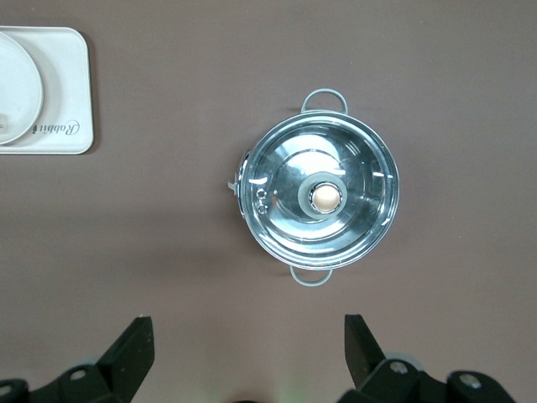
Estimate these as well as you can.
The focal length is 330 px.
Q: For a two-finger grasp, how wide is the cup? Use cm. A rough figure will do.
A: The camera can't see the cup from here.
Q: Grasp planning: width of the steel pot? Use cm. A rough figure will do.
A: The span of the steel pot from edge to edge is 24 cm.
